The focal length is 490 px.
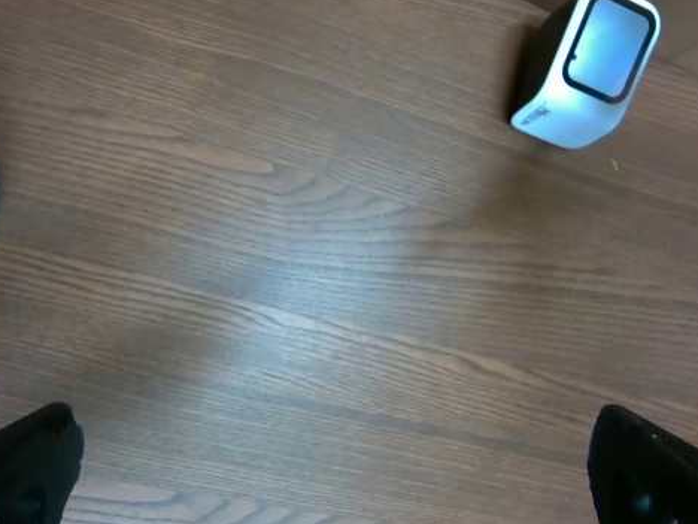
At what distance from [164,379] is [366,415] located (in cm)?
17.6

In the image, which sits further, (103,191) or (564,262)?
(564,262)

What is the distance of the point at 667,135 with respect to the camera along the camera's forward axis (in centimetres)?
56.6

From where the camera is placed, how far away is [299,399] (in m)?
0.416

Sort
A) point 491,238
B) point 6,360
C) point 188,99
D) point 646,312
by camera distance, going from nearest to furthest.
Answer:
point 6,360
point 188,99
point 491,238
point 646,312

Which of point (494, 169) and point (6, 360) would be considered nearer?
point (6, 360)

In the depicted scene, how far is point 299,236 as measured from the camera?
42.7cm

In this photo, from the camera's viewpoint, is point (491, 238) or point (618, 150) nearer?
point (491, 238)

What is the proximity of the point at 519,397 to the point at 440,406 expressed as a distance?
8.5 centimetres

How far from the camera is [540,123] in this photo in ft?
1.586

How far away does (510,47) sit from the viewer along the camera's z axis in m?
0.511

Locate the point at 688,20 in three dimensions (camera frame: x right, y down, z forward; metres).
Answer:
(0.343, -0.245, 0.509)

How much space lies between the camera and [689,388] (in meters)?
0.546

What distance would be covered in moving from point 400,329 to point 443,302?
51 mm

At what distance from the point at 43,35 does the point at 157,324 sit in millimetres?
254

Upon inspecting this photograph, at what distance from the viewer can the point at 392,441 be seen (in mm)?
439

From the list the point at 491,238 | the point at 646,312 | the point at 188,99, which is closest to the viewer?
the point at 188,99

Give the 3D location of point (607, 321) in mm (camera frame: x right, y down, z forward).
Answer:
(268, 62, 520)

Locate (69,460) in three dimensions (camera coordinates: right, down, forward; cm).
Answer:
(-5.5, 3.9, 9.0)

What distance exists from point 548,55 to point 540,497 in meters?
0.420

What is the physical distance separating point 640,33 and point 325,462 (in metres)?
0.473

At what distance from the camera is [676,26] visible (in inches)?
20.53

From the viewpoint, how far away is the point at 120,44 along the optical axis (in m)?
0.393
